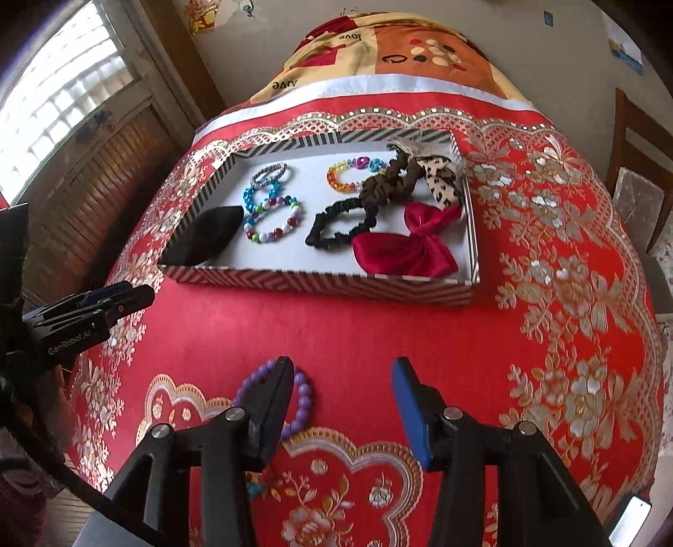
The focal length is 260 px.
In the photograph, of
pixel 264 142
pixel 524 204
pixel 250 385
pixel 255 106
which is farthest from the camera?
pixel 255 106

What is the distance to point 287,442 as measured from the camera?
0.169m

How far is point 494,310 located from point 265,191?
0.305 metres

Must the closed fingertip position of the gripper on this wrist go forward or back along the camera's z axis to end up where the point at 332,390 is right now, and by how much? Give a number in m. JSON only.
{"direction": "forward", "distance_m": 0.052}

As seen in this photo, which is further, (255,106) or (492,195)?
(255,106)

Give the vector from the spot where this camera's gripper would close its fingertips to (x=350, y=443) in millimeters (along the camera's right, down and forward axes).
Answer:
(7, 64, 31)

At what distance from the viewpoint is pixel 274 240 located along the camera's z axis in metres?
0.265

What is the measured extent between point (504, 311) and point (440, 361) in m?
0.069

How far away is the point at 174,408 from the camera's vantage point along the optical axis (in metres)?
0.201

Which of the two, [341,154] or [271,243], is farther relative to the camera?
[341,154]

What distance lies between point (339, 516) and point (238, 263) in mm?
256

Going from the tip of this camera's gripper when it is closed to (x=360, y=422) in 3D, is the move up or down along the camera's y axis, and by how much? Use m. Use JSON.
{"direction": "down", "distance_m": 0.050}

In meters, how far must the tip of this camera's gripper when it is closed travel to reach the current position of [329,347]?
0.069

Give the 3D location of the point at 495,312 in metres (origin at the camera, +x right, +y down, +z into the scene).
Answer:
(0.124, 0.010, 0.179)

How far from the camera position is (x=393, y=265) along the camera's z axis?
18.7cm

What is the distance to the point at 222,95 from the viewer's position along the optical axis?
0.616m

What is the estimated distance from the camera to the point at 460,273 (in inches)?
7.74

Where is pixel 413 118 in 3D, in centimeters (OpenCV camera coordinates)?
(11.0, -26.5, 30.4)

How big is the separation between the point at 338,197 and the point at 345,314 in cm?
14.4

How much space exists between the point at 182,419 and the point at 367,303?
0.205 m

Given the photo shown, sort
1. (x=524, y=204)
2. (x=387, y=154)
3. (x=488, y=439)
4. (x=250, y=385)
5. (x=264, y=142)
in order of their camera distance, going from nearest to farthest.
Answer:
(x=488, y=439) → (x=250, y=385) → (x=524, y=204) → (x=387, y=154) → (x=264, y=142)

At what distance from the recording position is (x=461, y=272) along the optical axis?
0.196 metres

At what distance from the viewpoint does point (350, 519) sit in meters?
0.132

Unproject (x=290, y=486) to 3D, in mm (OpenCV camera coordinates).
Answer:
(-36, 137, 152)

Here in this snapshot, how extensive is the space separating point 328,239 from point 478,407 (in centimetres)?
18.7

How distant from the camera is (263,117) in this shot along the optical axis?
0.384 metres

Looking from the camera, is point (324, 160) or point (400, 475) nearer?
point (400, 475)
